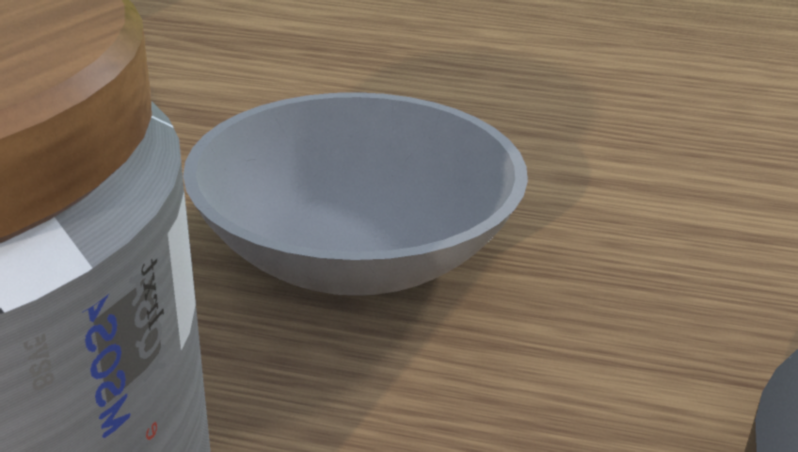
**Question:** Guess how far the point at 258,397 is from the lens. Measure in meters. Return JSON.
**Answer:** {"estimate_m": 0.206}

**Question:** Relative to the point at 122,90, how far back does the bowl at 355,189 sit? Measure in meters. Return JSON.
**Answer:** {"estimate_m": 0.154}

**Question:** If I drew a straight line from the bowl at 355,189 to the point at 122,90, how long would it be? Measure in meters. Return JSON.
**Answer:** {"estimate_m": 0.155}

**Question:** Roughly how far is the point at 258,397 from the point at 205,443 in the actual scene? Measure in meters. Return JSON.
**Answer:** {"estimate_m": 0.047}

**Question:** For the point at 131,235 and the point at 381,104, whose distance to the camera is larger? Return JSON.
**Answer:** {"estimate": "point at 381,104"}

**Question:** Compare the depth of the point at 736,427 and the point at 205,443; which is closer to the camera? Return JSON.
**Answer:** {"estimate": "point at 205,443"}

**Question:** Distance of the point at 410,434 from the lens? Measure in meters. Return JSON.
**Answer:** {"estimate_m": 0.198}

